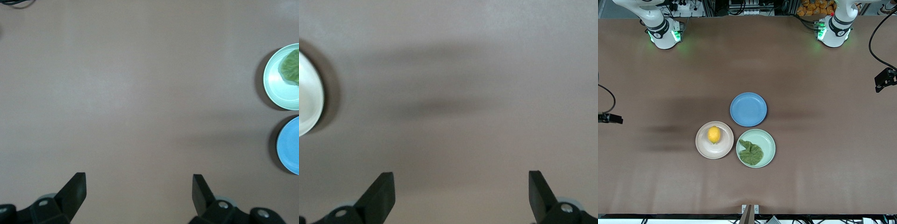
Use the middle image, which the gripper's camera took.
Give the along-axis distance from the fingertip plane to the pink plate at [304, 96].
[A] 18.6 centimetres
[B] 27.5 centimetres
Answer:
B
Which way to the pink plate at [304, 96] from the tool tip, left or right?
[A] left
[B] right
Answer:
A
